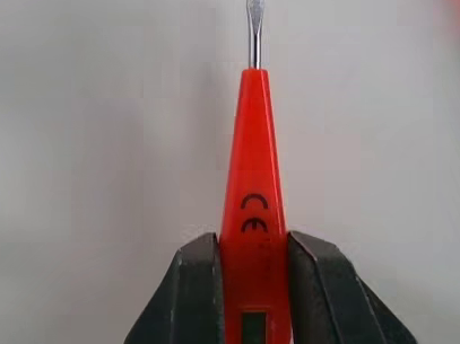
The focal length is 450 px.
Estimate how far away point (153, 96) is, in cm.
11.3
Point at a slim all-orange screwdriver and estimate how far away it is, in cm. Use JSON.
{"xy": [252, 248], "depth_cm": 9.0}
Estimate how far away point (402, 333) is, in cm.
6.7
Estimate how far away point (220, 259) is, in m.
0.090
